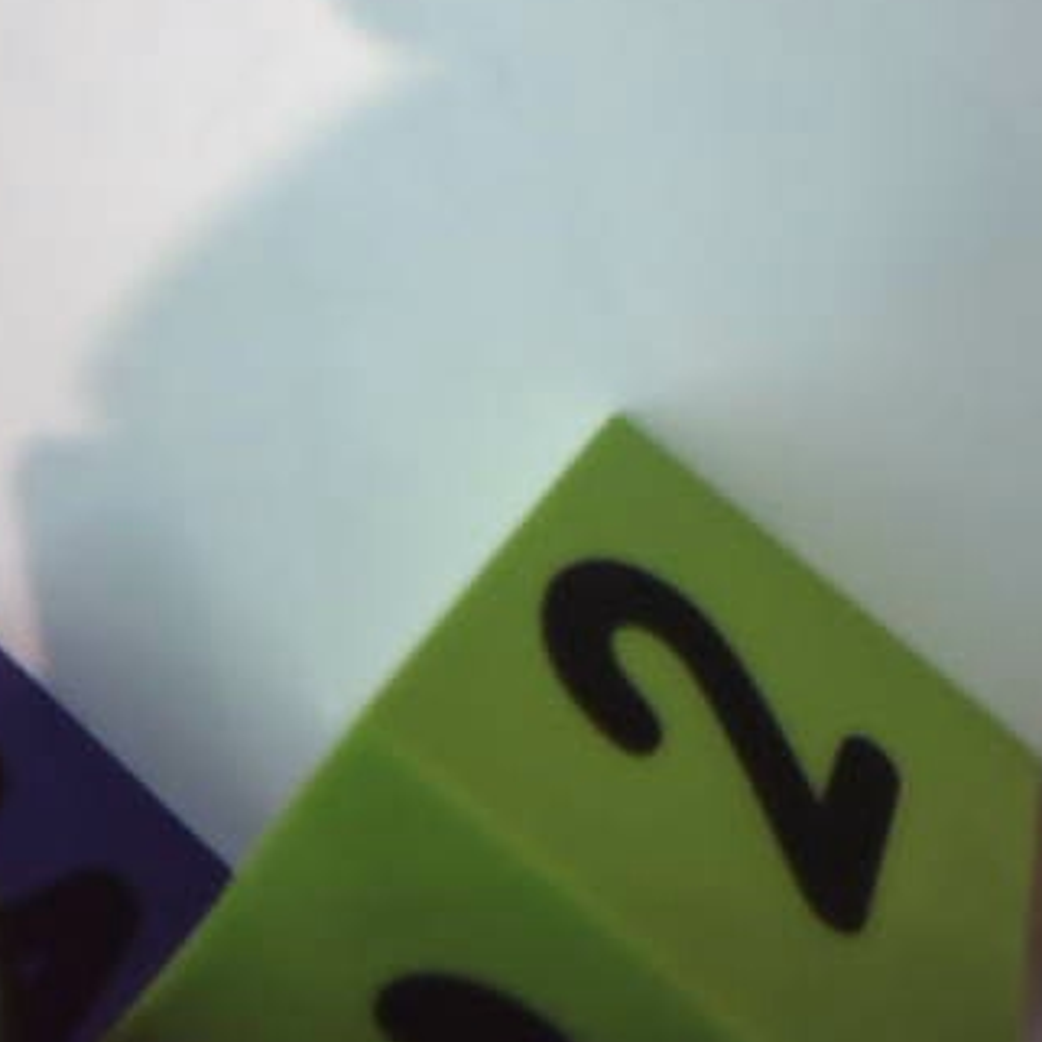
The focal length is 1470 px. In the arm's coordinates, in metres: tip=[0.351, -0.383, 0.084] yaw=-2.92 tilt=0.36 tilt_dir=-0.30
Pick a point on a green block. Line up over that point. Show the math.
Green block: pixel (660, 803)
Spot straight below the gripper: (561, 961)
Gap right in the image ≈ 0.005 m
Gap up in the image ≈ 0.010 m
Image right, in the arm's axes = (cos(yaw), sin(yaw)) = (cos(-2.92), sin(-2.92)) = (-0.976, -0.220)
Image up, in the arm's axes = (-sin(yaw), cos(yaw)) = (0.220, -0.976)
Move = gap right × image right + gap up × image up = 0.005 × (-0.976, -0.220) + 0.010 × (0.220, -0.976) = (-0.003, -0.011) m
Target = tip + move = (0.351, -0.383) + (-0.003, -0.011) = (0.348, -0.394) m
Length of the move = √((-0.003)² + (-0.011)²) = 0.011 m
Already lined up (within 0.02 m)? 0.011 < 0.02, so yes
